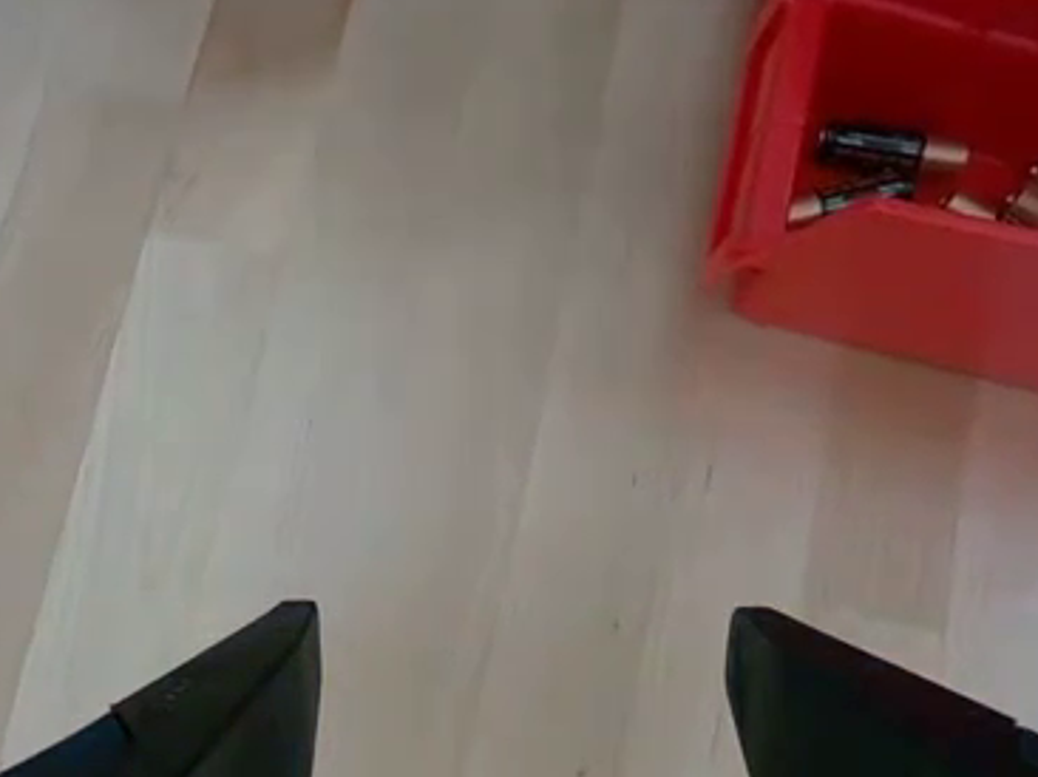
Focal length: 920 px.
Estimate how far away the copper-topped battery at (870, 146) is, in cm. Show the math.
Physical size ~ 5.1 cm
Endpoints: (818, 139), (967, 160)
Size in the image = sqrt((967 - 818)**2 + (160 - 139)**2) = 150 px
Distance = focal length * physical size / size in the image = 920 * 5.1 / 150 = 31.3 cm
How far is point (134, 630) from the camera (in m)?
0.29
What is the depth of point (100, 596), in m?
0.29
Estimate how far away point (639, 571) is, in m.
0.29
